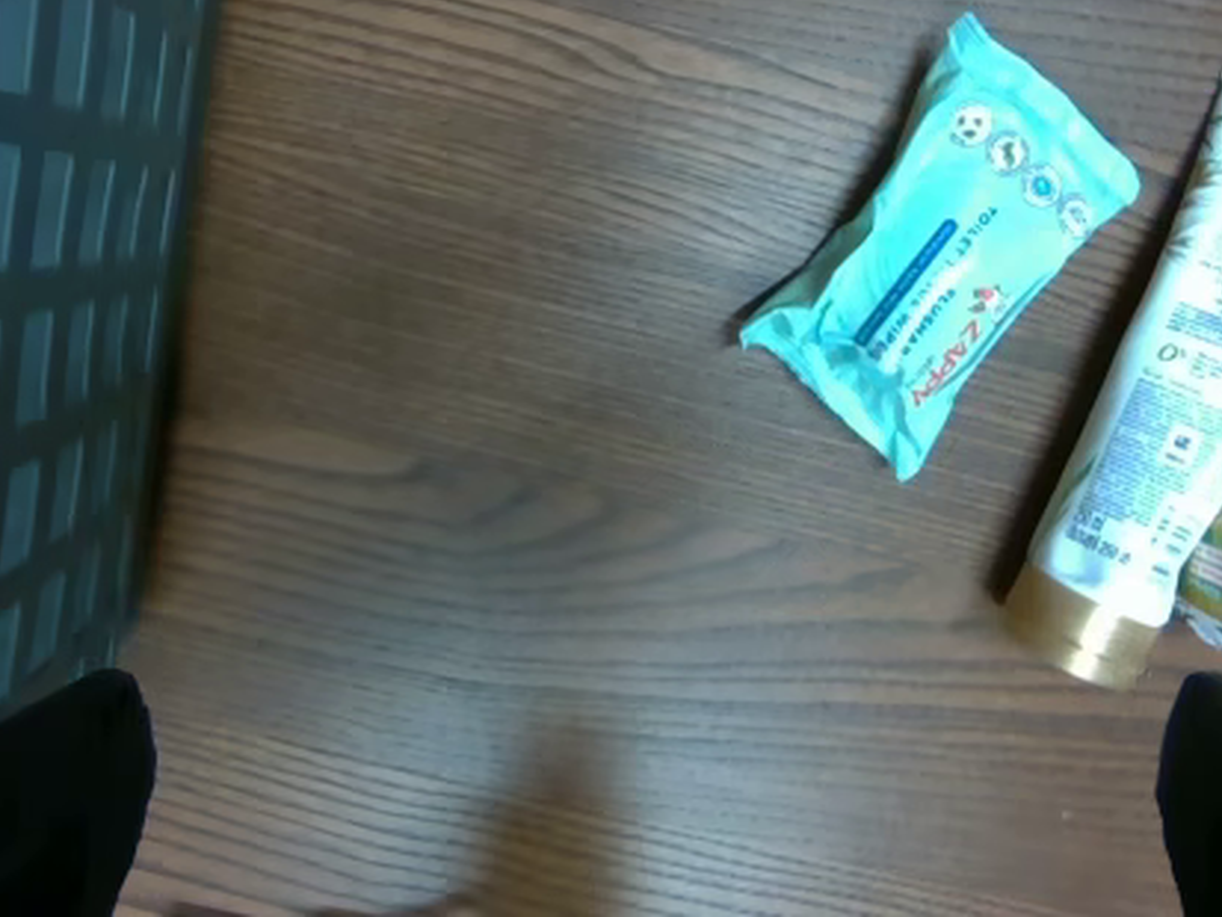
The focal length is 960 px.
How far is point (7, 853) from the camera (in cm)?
7.6
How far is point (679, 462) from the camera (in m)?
0.350
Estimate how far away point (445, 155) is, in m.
0.332
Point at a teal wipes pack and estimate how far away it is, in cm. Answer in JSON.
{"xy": [1007, 181], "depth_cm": 30.4}
